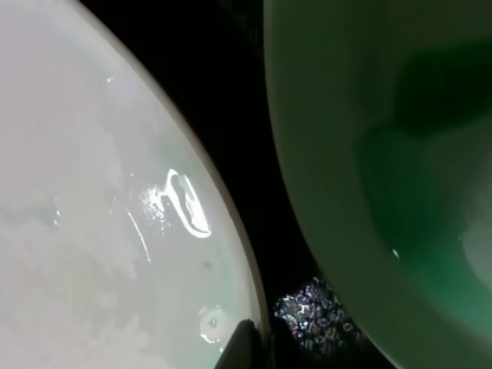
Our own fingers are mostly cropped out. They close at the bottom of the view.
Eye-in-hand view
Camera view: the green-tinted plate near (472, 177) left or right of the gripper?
right
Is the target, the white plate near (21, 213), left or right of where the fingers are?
left
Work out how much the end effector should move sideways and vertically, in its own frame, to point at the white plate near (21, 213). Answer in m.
left by 0.065 / up by 0.027
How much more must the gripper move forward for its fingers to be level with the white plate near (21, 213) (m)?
0.024
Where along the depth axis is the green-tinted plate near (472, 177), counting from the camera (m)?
0.077
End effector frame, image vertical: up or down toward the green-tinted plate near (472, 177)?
up
